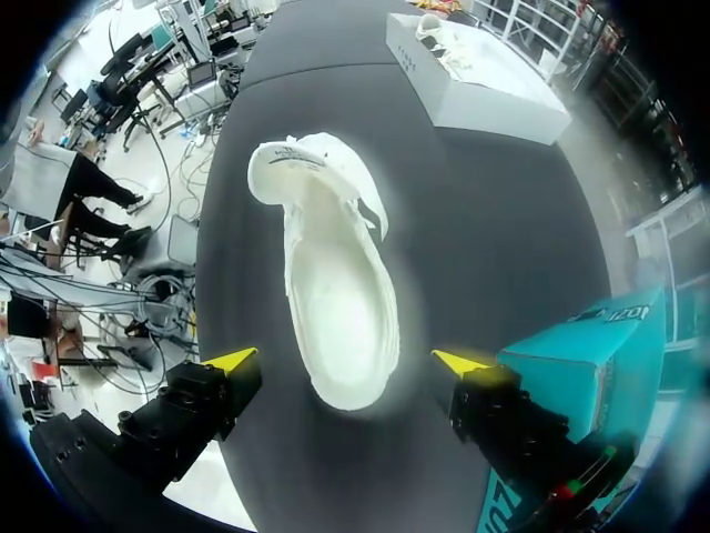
Which one is more distant from the lens: the black table at pixel [476, 212] or the spot at pixel [191, 167]?
Answer:
The spot at pixel [191, 167].
the depth at the spot at pixel [371, 253]?
Answer:
Around 16.0cm.
From where the camera sits, does the spot at pixel [435, 315] lie nearer than the spot at pixel [265, 113]?
Answer:
Yep.
Please report the distance between the lens and the spot at pixel [436, 146].
Answer:
Around 29.4cm.
Is the spot at pixel [373, 411] at less than 60cm from the camera?
Answer:
Yep.
